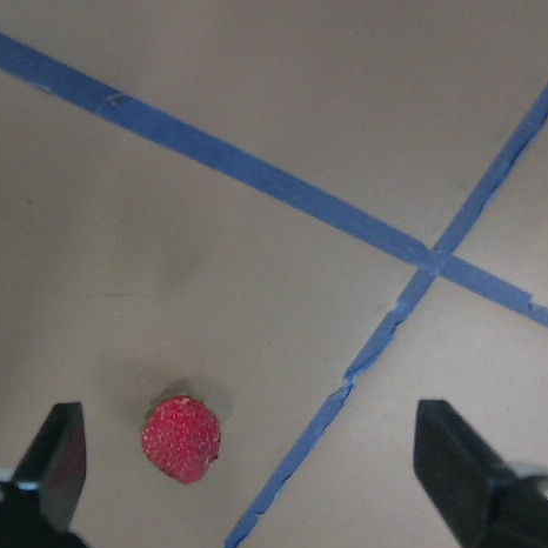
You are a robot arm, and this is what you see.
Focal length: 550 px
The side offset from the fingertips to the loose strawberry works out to 2.2 centimetres to the left.
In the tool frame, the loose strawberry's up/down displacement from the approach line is 3.1 centimetres down.
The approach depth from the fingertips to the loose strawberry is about 4.4 centimetres.
